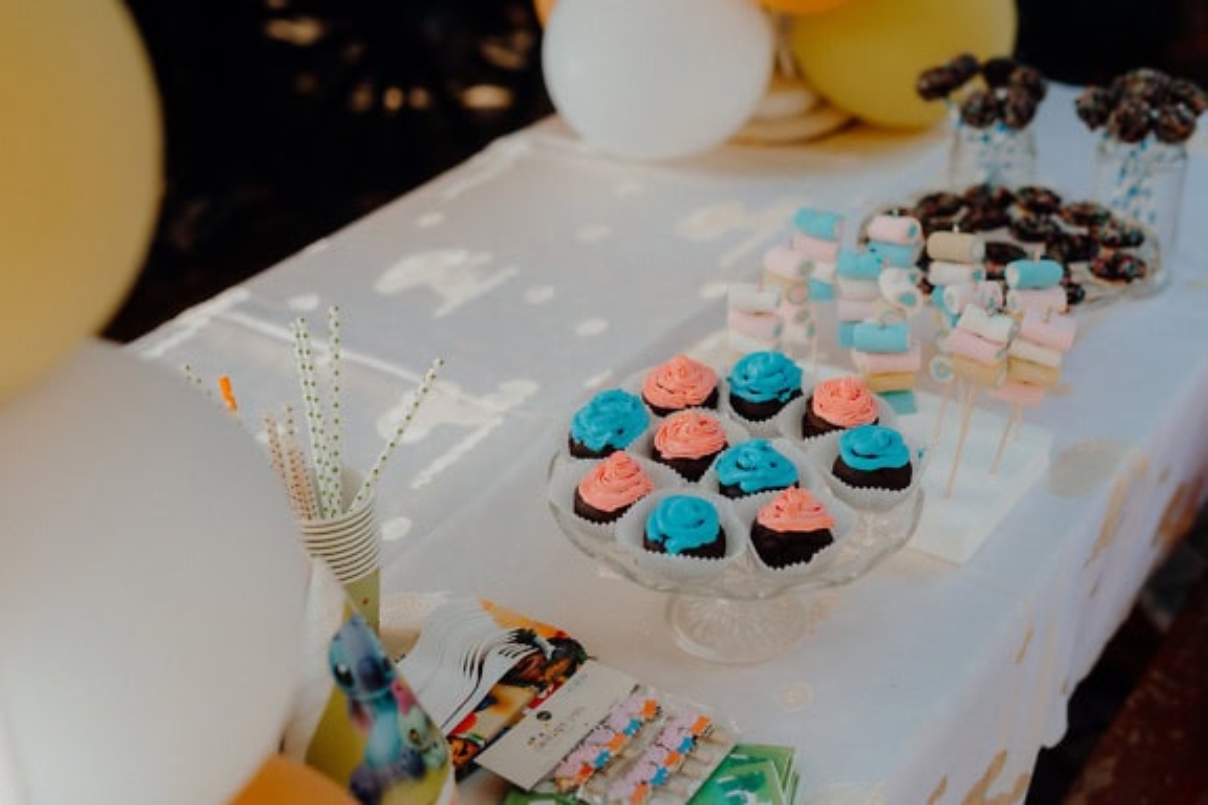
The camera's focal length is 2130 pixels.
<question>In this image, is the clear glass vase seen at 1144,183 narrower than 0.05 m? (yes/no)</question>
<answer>no</answer>
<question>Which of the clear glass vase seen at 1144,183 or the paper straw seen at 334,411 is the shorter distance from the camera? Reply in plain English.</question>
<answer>The paper straw is closer to the camera.</answer>
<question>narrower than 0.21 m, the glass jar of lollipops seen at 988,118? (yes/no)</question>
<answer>yes</answer>
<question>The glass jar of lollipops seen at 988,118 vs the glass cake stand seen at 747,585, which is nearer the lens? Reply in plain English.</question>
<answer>Looks like the glass cake stand.</answer>
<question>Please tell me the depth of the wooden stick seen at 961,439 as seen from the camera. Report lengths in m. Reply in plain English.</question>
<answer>Depth: 1.79 m.</answer>
